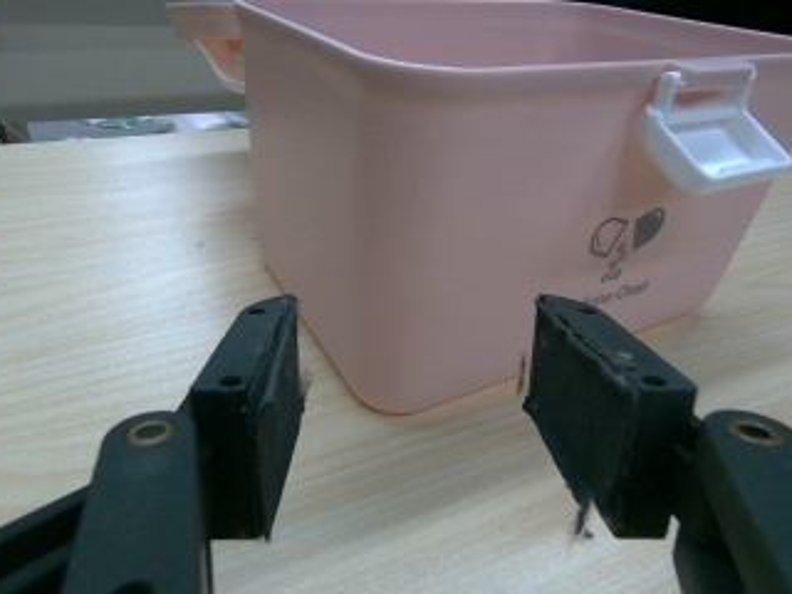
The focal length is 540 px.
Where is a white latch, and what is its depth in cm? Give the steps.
Location: (711, 129)
Opposite edges: (683, 63), (731, 187)
Span in pixels = √((731 - 683)² + (187 - 63)²) = 133 px
True span ≈ 3.9 cm
Distance from the camera = focal length · true span / span in pixels = 540 · 3.9 / 133 = 15.8 cm
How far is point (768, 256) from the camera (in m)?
0.338
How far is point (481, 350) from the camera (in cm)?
20.1
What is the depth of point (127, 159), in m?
0.410
